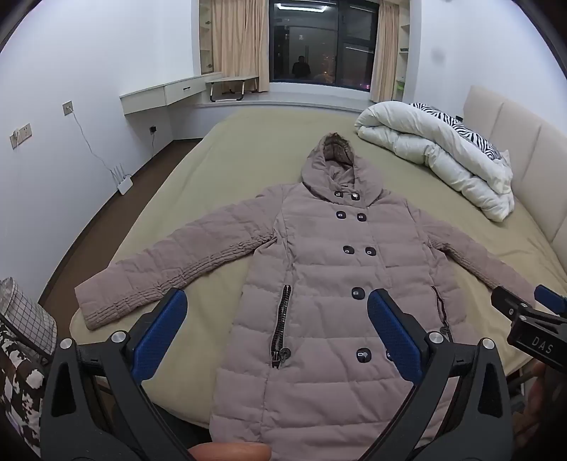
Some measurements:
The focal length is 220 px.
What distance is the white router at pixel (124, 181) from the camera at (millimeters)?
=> 1678
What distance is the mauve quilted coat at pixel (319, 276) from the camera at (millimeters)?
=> 475
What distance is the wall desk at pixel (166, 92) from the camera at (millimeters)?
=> 1305
